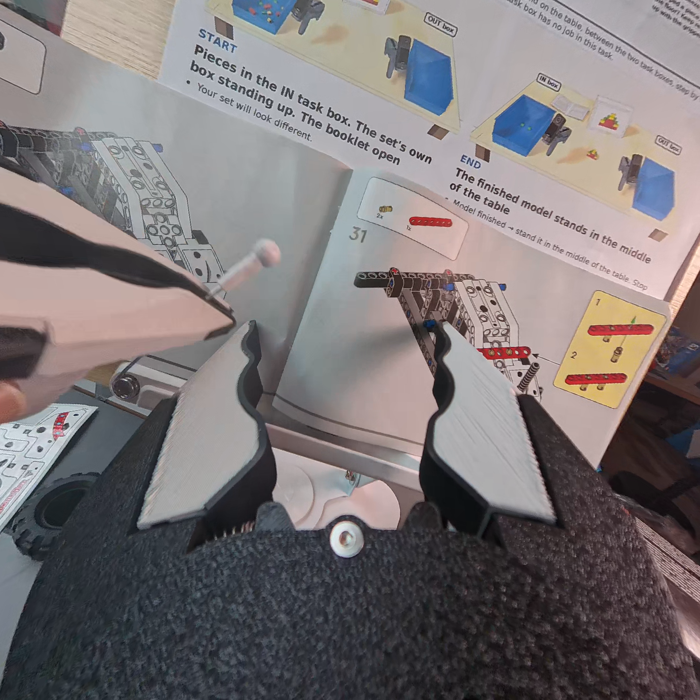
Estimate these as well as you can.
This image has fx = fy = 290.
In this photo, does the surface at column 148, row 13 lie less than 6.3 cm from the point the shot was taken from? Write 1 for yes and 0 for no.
0
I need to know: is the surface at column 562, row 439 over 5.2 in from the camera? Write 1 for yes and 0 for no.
0
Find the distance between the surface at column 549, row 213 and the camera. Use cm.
15.3 cm
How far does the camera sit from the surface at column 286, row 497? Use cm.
27.5 cm
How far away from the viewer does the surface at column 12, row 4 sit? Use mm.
123 mm
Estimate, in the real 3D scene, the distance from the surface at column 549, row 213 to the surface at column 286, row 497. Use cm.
29.2 cm
